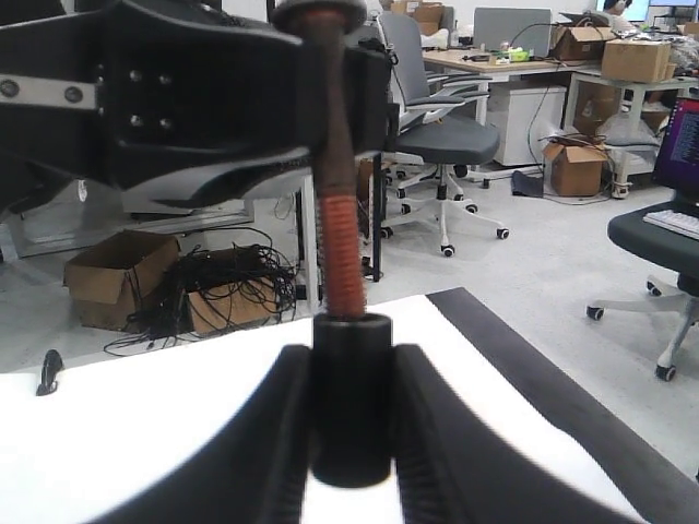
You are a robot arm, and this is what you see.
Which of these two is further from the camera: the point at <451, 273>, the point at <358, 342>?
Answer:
point at <451, 273>
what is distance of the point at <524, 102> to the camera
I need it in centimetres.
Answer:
351
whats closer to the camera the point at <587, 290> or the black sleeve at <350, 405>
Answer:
black sleeve at <350, 405>
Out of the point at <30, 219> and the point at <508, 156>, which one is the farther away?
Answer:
point at <508, 156>
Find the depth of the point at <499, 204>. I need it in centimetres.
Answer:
318
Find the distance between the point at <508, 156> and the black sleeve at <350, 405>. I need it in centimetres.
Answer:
374
